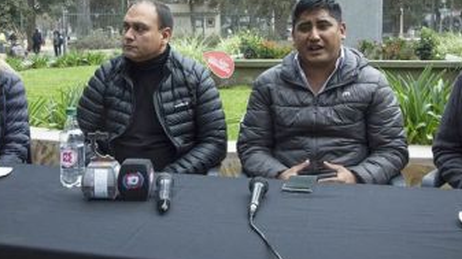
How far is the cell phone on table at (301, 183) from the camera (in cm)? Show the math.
Edge pixels: (282, 184), (315, 184)
True span across the line of sight ≈ 12.4 cm
Span in pixels = 315 - 282 = 33 px
Focal length ≈ 560 px
Depth = focal length · true span / span in pixels = 560 · 12.4 / 33 = 210.4 cm
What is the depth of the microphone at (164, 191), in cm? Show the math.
Edge pixels: (165, 172), (161, 214)
True span across the line of sight ≈ 14.1 cm
Span in pixels = √((165 - 161)² + (214 - 172)²) = 42 px
Depth = focal length · true span / span in pixels = 560 · 14.1 / 42 = 188.0 cm
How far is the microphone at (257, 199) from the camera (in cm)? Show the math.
Edge pixels: (255, 178), (254, 217)
True span across the line of sight ≈ 13.3 cm
Span in pixels = √((255 - 254)² + (217 - 178)²) = 39 px
Depth = focal length · true span / span in pixels = 560 · 13.3 / 39 = 191.0 cm
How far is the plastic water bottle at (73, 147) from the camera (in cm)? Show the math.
Edge pixels: (72, 106), (72, 188)
True span across the line of sight ≈ 31.7 cm
Span in pixels = 188 - 106 = 82 px
Depth = focal length · true span / span in pixels = 560 · 31.7 / 82 = 216.5 cm
